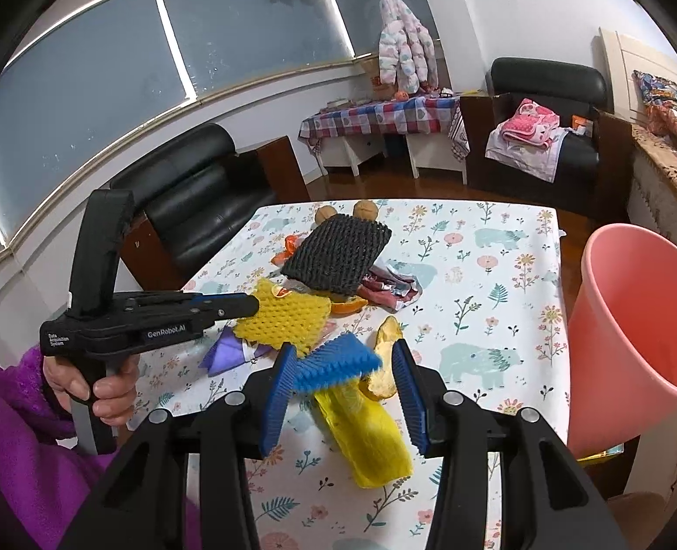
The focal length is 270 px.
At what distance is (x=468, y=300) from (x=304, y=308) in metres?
0.148

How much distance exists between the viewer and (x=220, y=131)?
138.1 cm

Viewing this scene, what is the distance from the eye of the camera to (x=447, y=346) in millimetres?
201

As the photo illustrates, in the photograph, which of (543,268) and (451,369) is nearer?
(451,369)

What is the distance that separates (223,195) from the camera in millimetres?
1341

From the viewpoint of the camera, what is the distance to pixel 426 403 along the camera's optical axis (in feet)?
0.245

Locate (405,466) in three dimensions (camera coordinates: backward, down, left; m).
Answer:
(-0.124, 0.111, -0.038)

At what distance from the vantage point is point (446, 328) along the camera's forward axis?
0.706 feet

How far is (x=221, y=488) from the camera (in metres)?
0.042

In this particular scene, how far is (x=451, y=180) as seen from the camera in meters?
1.511

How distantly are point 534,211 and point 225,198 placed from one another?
4.421 ft

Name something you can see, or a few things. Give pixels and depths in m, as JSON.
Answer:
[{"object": "yellow bag", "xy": [369, 431], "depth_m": 0.146}, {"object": "peel", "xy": [386, 336], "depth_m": 0.206}]

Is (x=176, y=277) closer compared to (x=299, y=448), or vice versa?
(x=299, y=448)

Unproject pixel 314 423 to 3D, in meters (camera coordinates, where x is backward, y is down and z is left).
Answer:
(-0.181, 0.112, 0.019)

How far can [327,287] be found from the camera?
24.5 centimetres

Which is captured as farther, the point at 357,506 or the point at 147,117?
the point at 147,117

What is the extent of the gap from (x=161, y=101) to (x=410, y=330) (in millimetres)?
1871

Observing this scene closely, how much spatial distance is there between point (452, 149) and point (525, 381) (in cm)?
150.7
